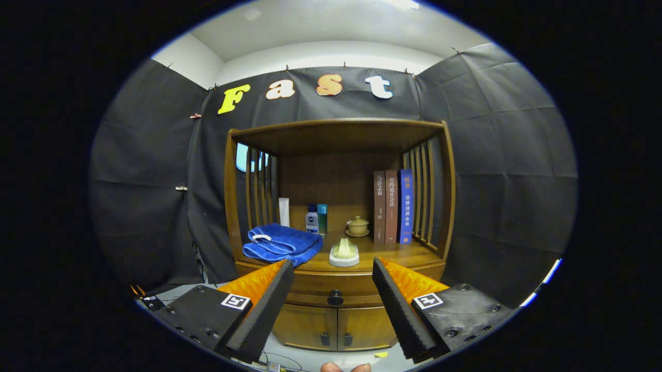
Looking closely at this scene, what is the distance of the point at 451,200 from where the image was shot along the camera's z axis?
0.322m

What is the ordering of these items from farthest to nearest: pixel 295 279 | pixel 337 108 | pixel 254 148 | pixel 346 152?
1. pixel 337 108
2. pixel 346 152
3. pixel 254 148
4. pixel 295 279

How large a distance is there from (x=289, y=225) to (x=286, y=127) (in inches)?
19.60

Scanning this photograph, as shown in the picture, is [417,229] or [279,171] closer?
[417,229]

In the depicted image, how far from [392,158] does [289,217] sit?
1.724ft

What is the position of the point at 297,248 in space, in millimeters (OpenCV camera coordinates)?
(-94, 159, 392)

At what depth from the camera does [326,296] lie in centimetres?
34.1

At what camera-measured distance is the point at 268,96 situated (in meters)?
1.054

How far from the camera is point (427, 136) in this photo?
1.321ft

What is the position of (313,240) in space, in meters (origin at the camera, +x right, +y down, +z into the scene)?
(-0.062, 0.156, 0.464)

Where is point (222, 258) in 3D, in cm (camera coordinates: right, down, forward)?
(-97.4, 65.0, 111.5)

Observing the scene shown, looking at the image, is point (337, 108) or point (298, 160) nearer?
point (298, 160)

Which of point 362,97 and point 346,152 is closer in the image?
point 346,152

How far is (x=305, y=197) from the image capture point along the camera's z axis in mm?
709

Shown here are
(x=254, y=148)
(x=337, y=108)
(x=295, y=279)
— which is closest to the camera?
(x=295, y=279)

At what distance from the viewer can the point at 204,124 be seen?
1030mm

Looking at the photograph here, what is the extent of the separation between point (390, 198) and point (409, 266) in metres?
0.252

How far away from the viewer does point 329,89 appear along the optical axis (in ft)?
3.522

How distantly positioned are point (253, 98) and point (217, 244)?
1.414m

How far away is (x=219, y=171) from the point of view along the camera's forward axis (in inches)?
40.68

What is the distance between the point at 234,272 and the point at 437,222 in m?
1.671

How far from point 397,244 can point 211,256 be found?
148.2 centimetres

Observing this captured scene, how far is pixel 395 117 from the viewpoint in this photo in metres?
1.067
